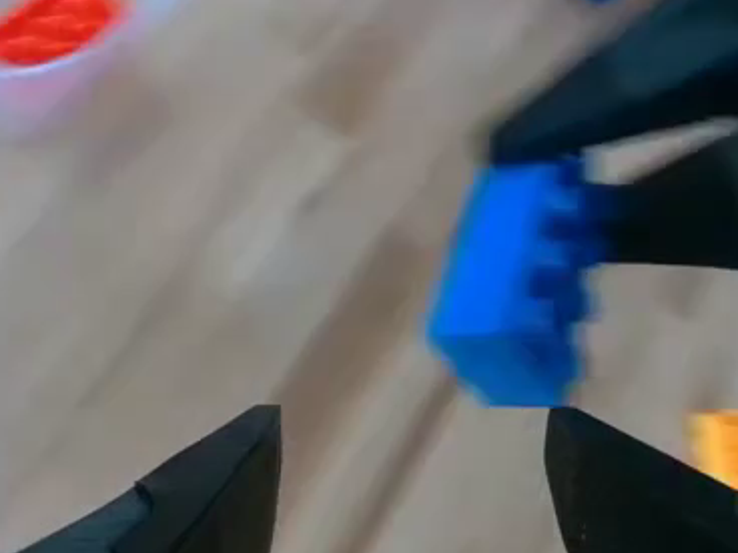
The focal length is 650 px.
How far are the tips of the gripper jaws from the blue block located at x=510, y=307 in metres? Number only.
0.035
